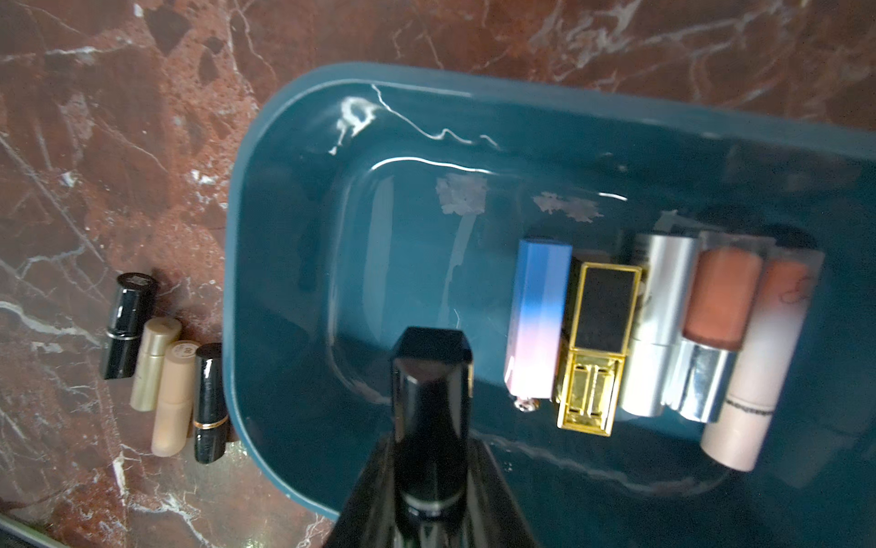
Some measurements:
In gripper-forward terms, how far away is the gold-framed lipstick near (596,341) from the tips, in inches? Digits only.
1.8
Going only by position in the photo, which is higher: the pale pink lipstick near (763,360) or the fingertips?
The pale pink lipstick near (763,360).
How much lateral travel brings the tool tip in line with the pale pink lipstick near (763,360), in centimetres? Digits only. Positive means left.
-13.6
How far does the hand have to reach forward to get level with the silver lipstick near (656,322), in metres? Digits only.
0.046
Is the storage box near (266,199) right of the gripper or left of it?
left
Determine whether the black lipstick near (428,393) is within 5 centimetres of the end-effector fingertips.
Yes.
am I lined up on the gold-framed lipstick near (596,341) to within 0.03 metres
No.
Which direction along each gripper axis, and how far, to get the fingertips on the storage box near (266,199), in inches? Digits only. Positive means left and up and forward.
[2.6, 2.3, 2.3]
